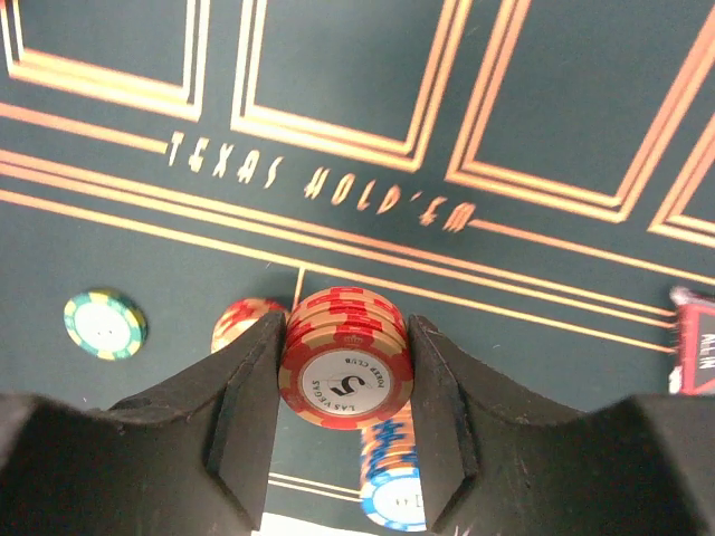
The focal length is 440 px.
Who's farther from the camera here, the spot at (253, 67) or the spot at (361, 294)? spot at (253, 67)
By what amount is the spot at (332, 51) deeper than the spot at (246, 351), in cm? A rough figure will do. 6
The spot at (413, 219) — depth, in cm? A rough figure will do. 19
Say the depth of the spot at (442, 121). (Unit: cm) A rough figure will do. 17
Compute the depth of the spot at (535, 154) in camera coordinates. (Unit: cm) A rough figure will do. 18
